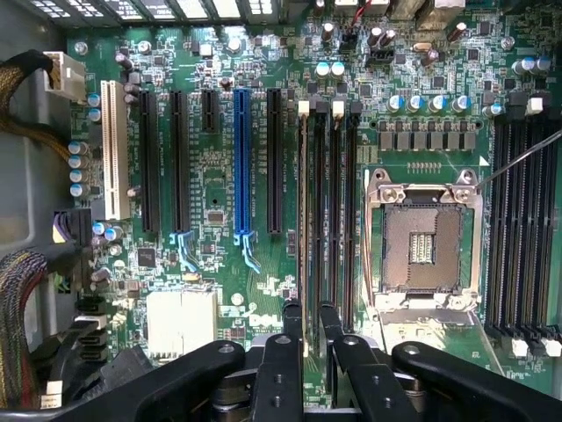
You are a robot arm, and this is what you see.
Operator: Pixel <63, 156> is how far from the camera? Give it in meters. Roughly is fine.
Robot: 0.22 m
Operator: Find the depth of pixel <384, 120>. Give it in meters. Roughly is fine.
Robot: 0.22 m
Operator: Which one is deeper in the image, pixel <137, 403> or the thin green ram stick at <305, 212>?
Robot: the thin green ram stick at <305, 212>
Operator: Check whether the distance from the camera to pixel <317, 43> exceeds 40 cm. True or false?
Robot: false
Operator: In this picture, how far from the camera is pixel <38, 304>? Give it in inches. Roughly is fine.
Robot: 8 in
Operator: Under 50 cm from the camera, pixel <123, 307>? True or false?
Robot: true
